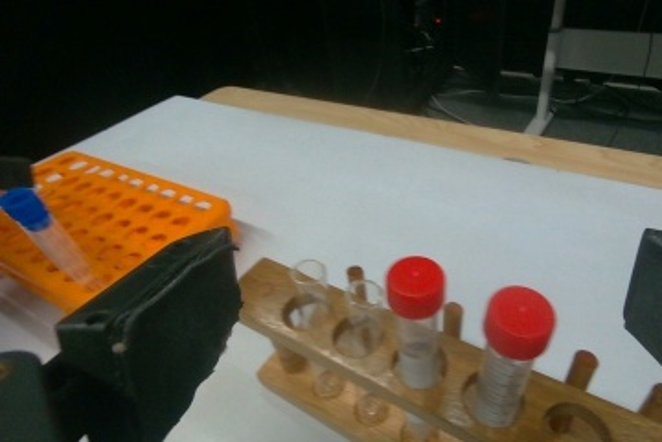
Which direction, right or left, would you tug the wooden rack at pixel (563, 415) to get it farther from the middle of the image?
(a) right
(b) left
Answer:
(a)
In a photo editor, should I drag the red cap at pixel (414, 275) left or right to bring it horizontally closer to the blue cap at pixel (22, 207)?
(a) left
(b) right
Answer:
(a)
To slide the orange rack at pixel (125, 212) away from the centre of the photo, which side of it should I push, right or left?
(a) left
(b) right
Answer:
(b)
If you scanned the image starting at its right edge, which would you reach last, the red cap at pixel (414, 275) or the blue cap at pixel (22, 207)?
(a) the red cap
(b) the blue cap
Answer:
(b)
